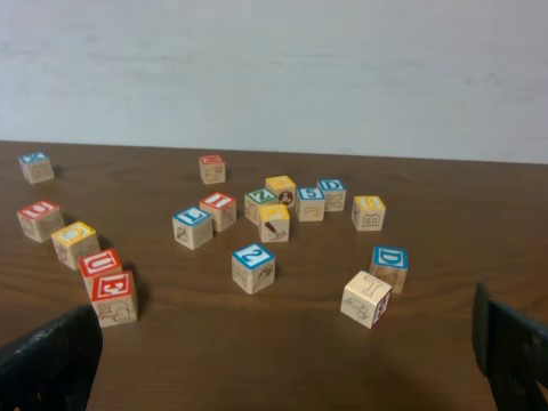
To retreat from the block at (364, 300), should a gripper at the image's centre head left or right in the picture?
Left.
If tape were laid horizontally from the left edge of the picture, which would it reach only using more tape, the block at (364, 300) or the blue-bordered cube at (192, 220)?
The block.
